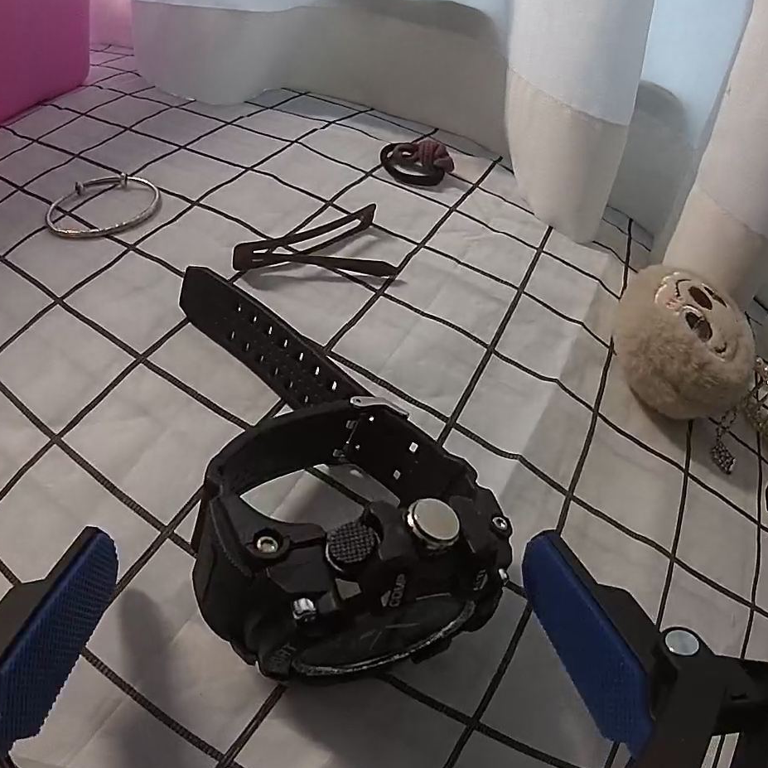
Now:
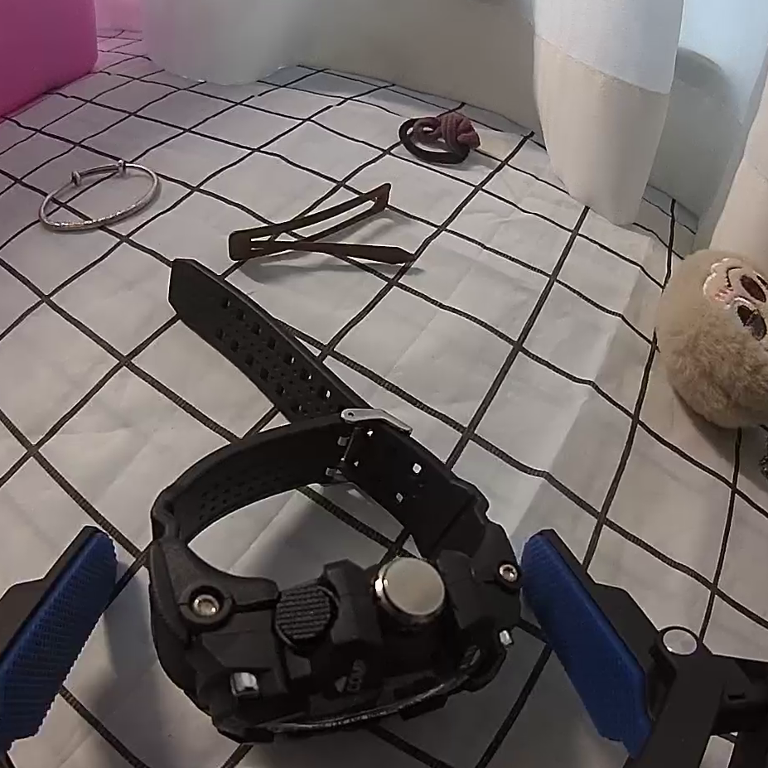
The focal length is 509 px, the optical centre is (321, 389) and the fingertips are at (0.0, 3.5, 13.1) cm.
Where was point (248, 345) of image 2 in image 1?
[258, 345]
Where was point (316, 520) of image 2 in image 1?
[323, 496]
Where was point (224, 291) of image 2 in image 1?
[235, 295]
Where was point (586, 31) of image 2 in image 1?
[556, 67]
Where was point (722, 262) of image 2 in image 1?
[673, 275]
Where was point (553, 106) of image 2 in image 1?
[521, 134]
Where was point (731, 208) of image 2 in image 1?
[682, 228]
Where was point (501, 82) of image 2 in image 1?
[473, 110]
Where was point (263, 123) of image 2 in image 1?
[253, 143]
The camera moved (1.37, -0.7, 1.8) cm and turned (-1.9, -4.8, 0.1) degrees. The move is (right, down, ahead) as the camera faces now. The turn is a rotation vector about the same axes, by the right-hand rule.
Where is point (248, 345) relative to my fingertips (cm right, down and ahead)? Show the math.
In image 1: (258, 345)
Lens distortion: small
Corrected for the turn = (258, 345) rotated by (1.9, 4.8, -0.1) degrees = (301, 328)
Shift in x = 301 - 248 = 53 px
Pixels from centre = 301 - 321 = -20 px
Depth = (focal length * move right - pixels from centre * move ahead) / shift = (509 * 1.37 - (-20) * 1.8) / 53 = (697.33 - (-36)) / 53 = 733.33 / 53 = 13.8 cm
Right of the camera = (x - centre x) * depth / focal length = (248 - 321) * 13.8 / 509 = -2.0 cm
Down from the camera = (y - centre y) * depth / focal length = (345 - 389) * 13.8 / 509 = -1.2 cm
From the fingertips = (right, down, depth) - fingertips = (-2.0, -1.2, 13.8) - (0.0, 3.5, 13.1) = (-2.0, -4.7, 0.7) cm
Between the fingers? no
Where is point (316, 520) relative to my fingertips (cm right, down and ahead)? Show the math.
In image 1: (323, 496)
Lens distortion: small
Corrected for the turn = (323, 496) rotated by (1.9, 4.8, -0.1) degrees = (366, 479)
Shift in x = 366 - 316 = 50 px
Pixels from centre = 366 - 321 = 45 px
Depth = (focal length * move right - pixels from centre * move ahead) / shift = (509 * 1.37 - 45 * 1.8) / 50 = (697.33 - 81) / 50 = 616.33 / 50 = 12.3 cm
Right of the camera = (x - centre x) * depth / focal length = (316 - 321) * 12.3 / 509 = -0.1 cm
Down from the camera = (y - centre y) * depth / focal length = (520 - 389) * 12.3 / 509 = 3.2 cm
From the fingertips = (right, down, depth) - fingertips = (-0.1, 3.2, 12.3) - (0.0, 3.5, 13.1) = (-0.1, -0.3, -0.8) cm
Between the fingers? yes
